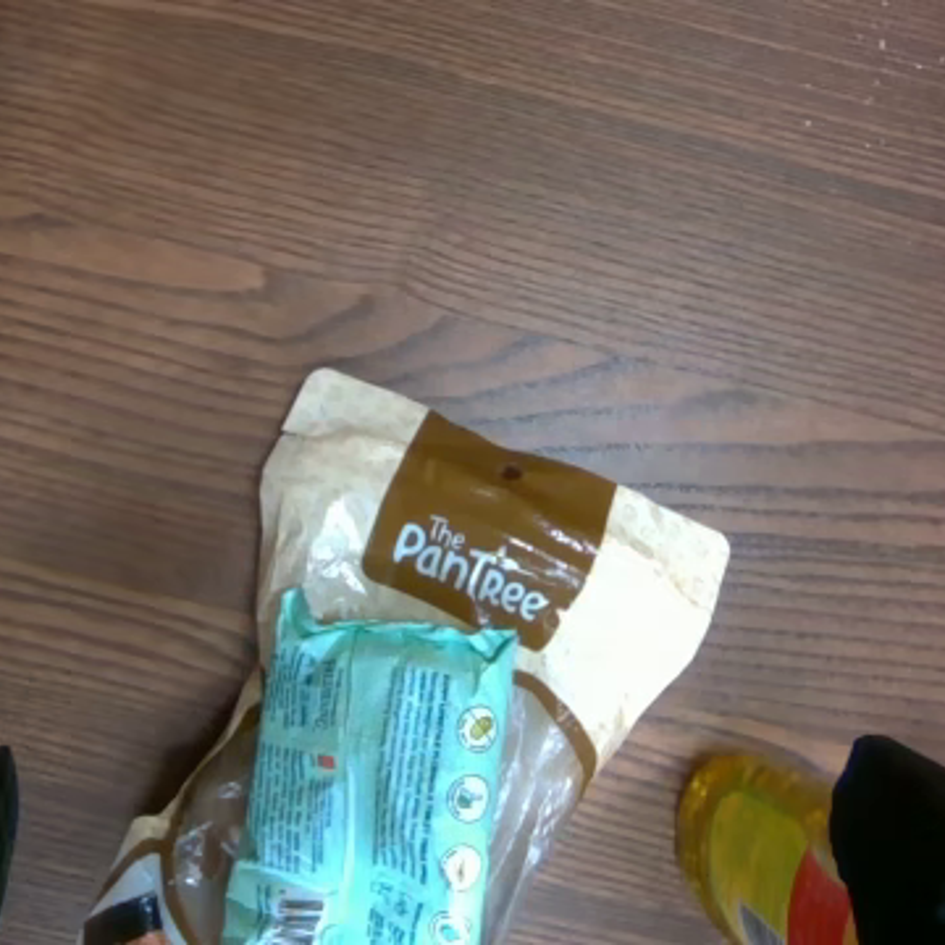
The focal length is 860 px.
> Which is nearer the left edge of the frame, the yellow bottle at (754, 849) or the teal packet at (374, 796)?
the teal packet
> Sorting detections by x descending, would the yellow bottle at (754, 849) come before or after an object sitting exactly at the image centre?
before
